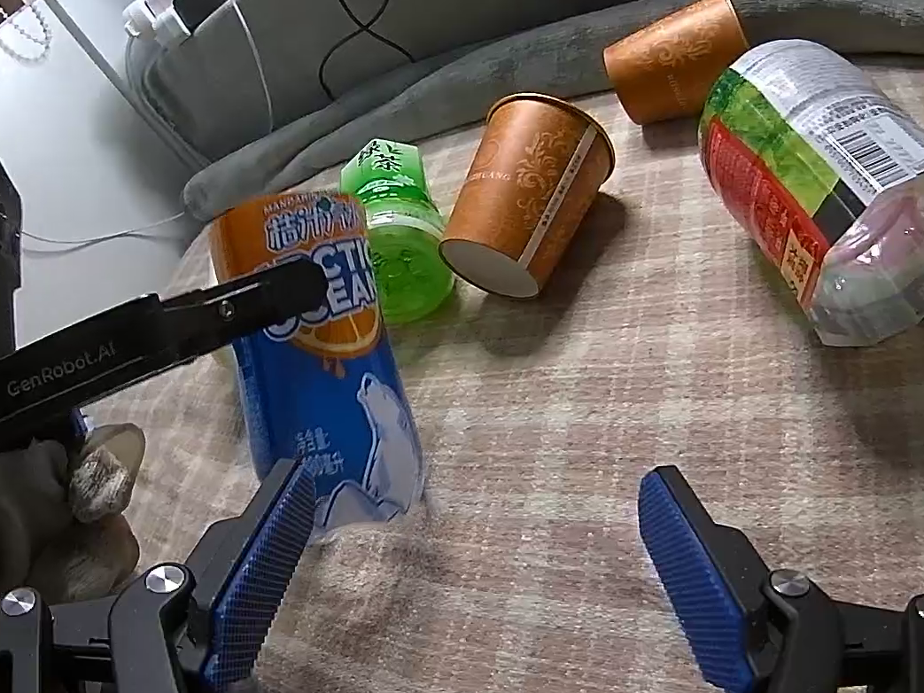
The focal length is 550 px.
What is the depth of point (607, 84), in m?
0.34
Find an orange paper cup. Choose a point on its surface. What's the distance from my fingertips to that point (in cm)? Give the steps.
Where the fingertips would meet: at (478, 480), depth ≈ 12.9 cm
Orange paper cup: at (545, 159), depth ≈ 23.6 cm
Forward = object depth - fingertip depth = 23.6 - 12.9 = 10.7 cm
Right of the fingertips ≈ 3.1 cm
Down from the fingertips ≈ -11.2 cm
Straight-line distance = sqrt(forward^2 + right^2 + down^2) = sqrt(10.7^2 + 3.1^2 + (-11.2)^2) = 15.8 cm
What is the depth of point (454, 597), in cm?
18.3
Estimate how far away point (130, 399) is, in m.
0.41
